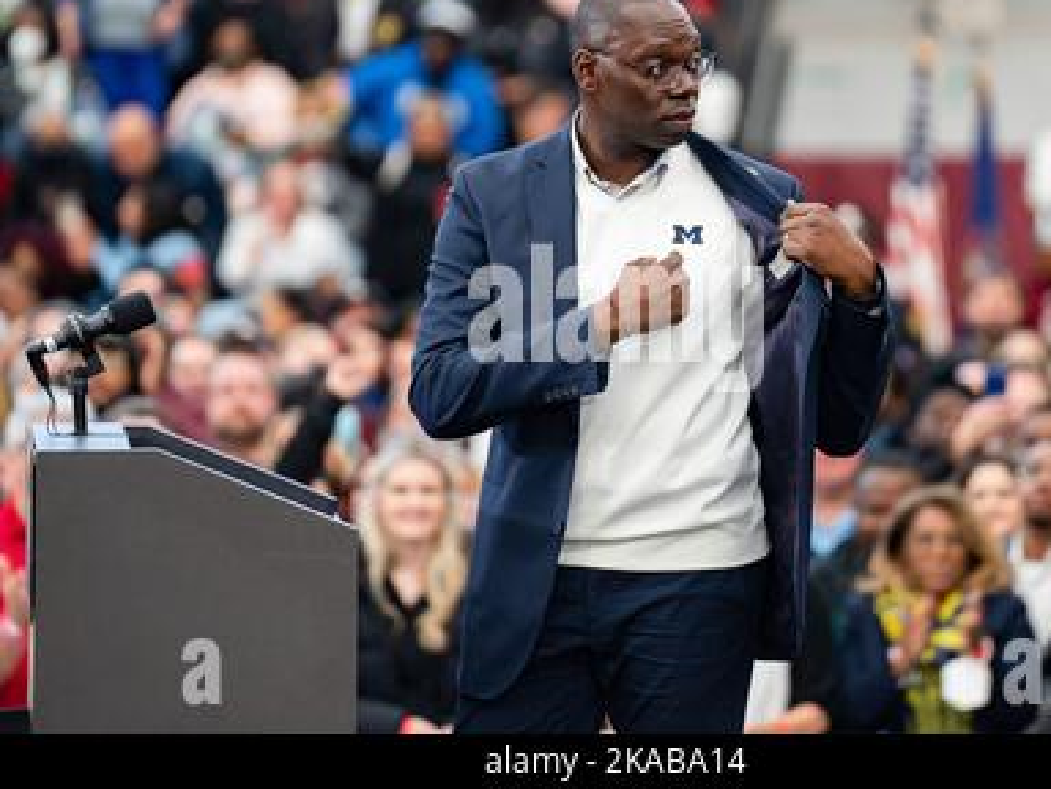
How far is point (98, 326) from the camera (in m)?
6.359
